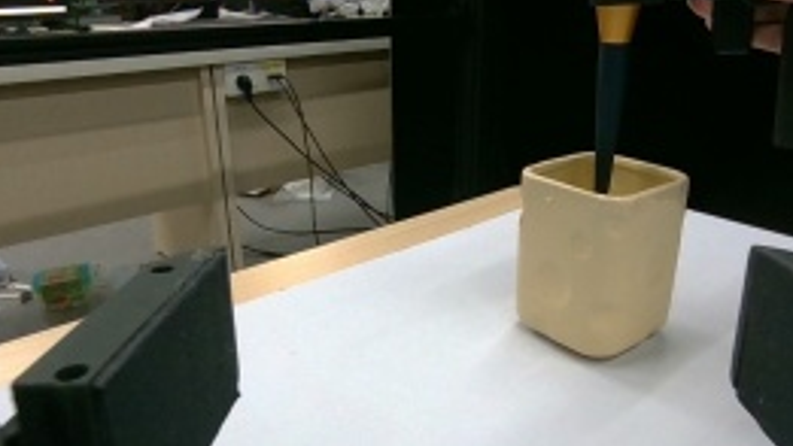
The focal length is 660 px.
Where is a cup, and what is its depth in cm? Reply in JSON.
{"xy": [597, 238], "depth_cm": 37.8}
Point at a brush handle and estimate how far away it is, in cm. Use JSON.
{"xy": [615, 53], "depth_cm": 37.1}
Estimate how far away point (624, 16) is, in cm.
36.0
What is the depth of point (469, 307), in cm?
47.9
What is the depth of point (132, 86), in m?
1.481
